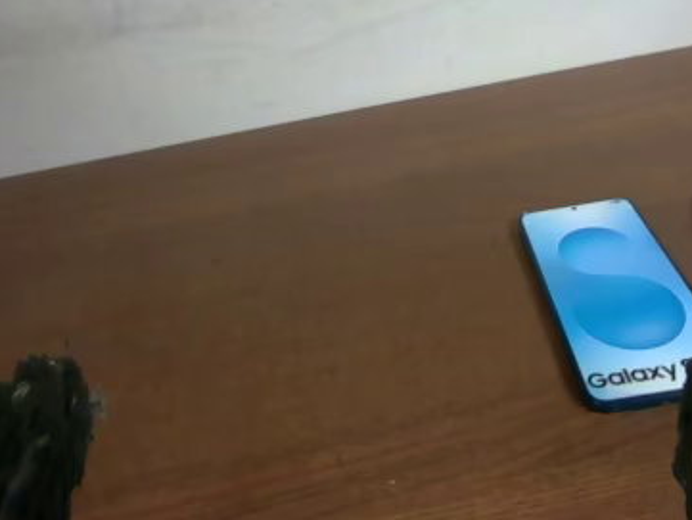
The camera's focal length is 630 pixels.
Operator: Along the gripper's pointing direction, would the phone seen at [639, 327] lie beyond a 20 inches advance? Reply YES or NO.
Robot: NO
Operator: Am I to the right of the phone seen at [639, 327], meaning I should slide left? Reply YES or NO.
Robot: NO
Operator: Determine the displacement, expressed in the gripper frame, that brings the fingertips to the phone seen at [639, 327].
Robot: right by 4.9 inches, down by 5.4 inches and forward by 7.1 inches
